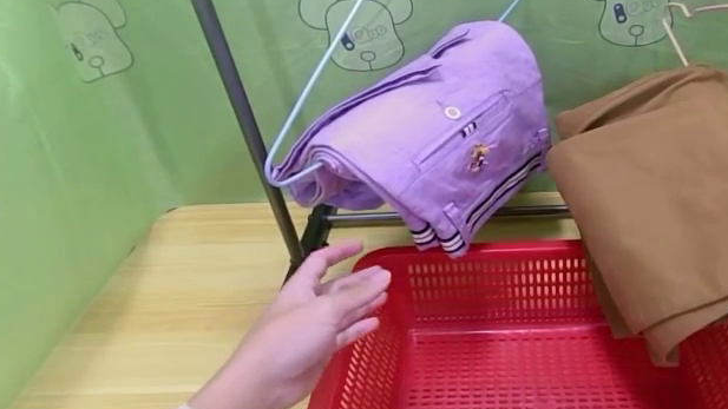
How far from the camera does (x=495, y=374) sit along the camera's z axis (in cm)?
54.7

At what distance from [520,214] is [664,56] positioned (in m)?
0.304

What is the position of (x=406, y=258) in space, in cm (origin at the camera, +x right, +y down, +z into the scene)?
(4.3, 6.0, 58.1)

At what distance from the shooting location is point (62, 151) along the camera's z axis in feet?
2.032

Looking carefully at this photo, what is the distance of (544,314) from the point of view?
57.2 centimetres

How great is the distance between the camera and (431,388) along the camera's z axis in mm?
549

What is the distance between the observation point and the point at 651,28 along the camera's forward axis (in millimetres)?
594

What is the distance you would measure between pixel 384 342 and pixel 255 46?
1.292 feet

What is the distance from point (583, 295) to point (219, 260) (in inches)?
18.56

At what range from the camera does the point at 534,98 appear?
1.815 ft

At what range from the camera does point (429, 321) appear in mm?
601

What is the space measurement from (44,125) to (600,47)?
57.4cm

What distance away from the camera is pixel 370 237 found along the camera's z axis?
2.432 ft

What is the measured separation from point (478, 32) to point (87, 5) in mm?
436

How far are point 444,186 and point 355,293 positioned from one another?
0.141 m

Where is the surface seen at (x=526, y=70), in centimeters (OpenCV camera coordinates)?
(16.1, -15.0, 54.9)

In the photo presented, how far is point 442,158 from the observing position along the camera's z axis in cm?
47.4

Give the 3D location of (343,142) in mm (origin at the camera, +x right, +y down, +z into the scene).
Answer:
(-15, -54, 456)
